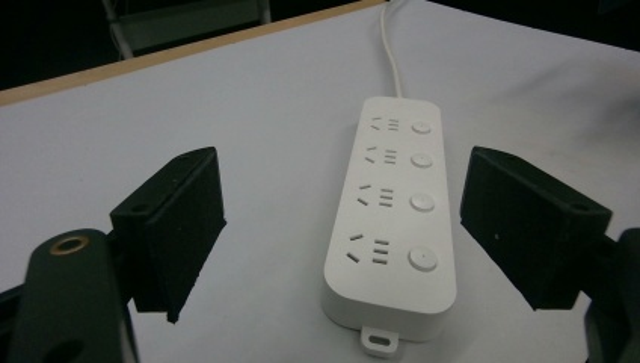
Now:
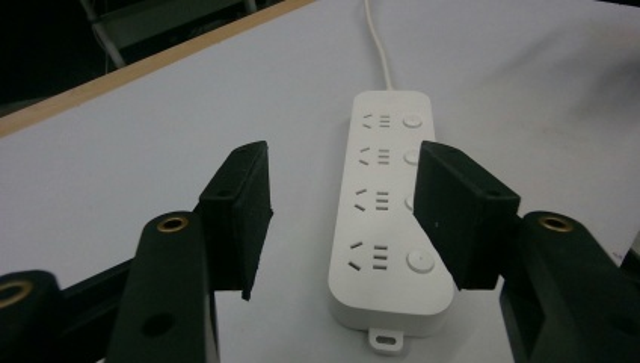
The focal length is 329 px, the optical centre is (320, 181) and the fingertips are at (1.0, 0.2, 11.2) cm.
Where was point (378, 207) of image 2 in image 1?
[381, 203]
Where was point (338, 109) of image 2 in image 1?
[347, 114]
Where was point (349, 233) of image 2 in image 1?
[350, 225]
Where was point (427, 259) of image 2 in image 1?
[430, 257]
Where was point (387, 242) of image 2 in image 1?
[388, 238]
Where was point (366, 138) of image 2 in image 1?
[373, 138]
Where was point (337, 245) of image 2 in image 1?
[336, 236]
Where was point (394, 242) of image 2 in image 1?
[396, 238]
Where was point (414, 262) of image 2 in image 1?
[416, 259]
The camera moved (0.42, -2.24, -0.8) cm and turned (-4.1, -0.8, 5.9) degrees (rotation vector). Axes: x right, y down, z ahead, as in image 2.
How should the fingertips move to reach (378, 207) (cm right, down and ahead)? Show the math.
Match in image 1: (381, 203)
Lens distortion: small
Corrected for the turn = (381, 203) rotated by (4.1, 0.8, -5.9) degrees = (386, 173)
Parallax in y = 173 - 207 = -34 px
Pixels from centre = 173 - 181 = -8 px
Depth = (focal length × move down - pixels from centre × move ahead) / parallax = (329 × (-2.24) - (-8) × (-0.8)) / (-34) = (-736.96 - 6.4) / (-34) = -743.36 / (-34) = 21.9 cm
Right of the camera = (x - centre x) × depth / focal length = (378 - 320) × 21.9 / 329 = 3.9 cm
Down from the camera = (y - centre y) × depth / focal length = (207 - 181) × 21.9 / 329 = 1.7 cm
Offset = (right, down, depth) - fingertips = (3.9, 1.7, 21.9) - (1.0, 0.2, 11.2) = (2.9, 1.5, 10.7) cm
If I closed now, would that point be between the fingertips? no
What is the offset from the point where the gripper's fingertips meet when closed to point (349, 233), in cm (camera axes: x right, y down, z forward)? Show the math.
Match in image 1: (350, 225)
Lens distortion: small
Corrected for the turn = (350, 225) rotated by (4.1, 0.8, -5.9) degrees = (358, 198)
Parallax in y = 198 - 233 = -35 px
Pixels from centre = 198 - 181 = 17 px
Depth = (focal length × move down - pixels from centre × move ahead) / parallax = (329 × (-2.24) - 17 × (-0.8)) / (-35) = (-736.96 - (-13.6)) / (-35) = -723.36 / (-35) = 20.7 cm
Right of the camera = (x - centre x) × depth / focal length = (349 - 320) × 20.7 / 329 = 1.8 cm
Down from the camera = (y - centre y) × depth / focal length = (233 - 181) × 20.7 / 329 = 3.3 cm
Offset = (right, down, depth) - fingertips = (1.8, 3.3, 20.7) - (1.0, 0.2, 11.2) = (0.8, 3.1, 9.5) cm
If I closed now, would that point be between the fingertips? no
